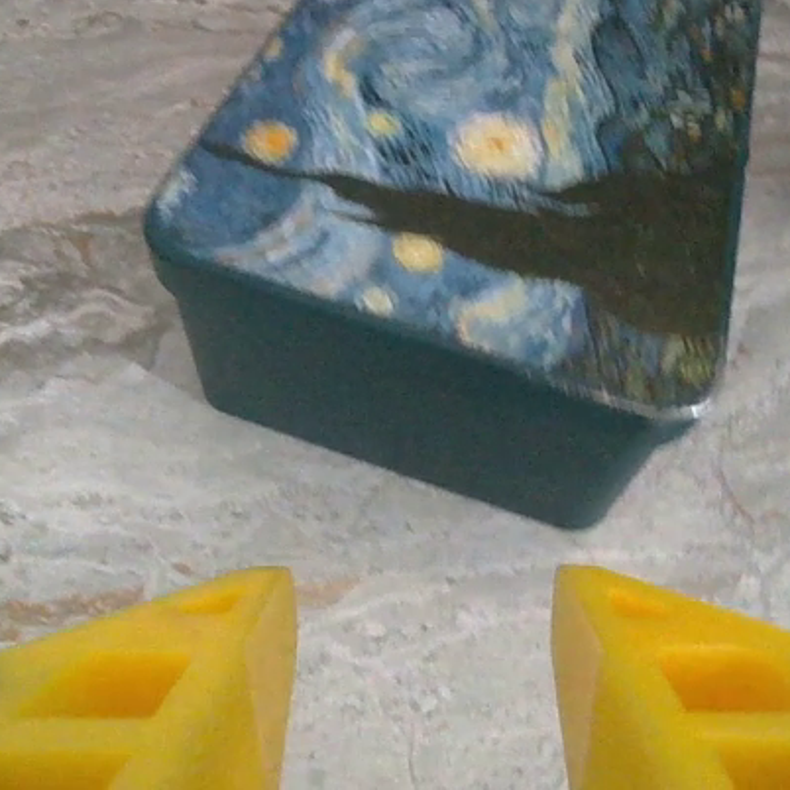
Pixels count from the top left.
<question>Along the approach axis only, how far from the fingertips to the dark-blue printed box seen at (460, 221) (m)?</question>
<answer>Looking down the gripper's axis, the fingertips are behind the dark-blue printed box seen at (460, 221) by 0.099 m.</answer>
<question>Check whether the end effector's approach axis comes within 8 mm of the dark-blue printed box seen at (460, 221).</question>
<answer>nope</answer>
